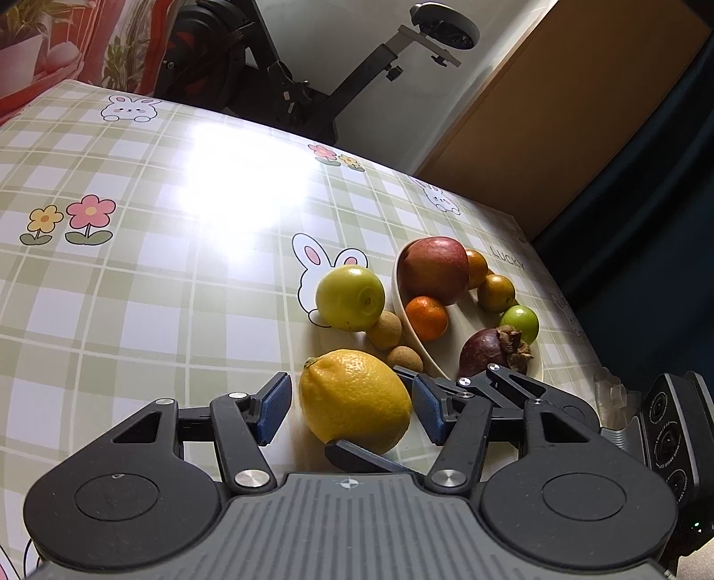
[request] how wide is the green fruit near (350, 295), more than 9 centimetres? Yes or no?
[reply] No
[request] Which of the red apple near (435, 267) or the beige bowl near (467, 319) is the shorter distance from the camera?
[reply] red apple
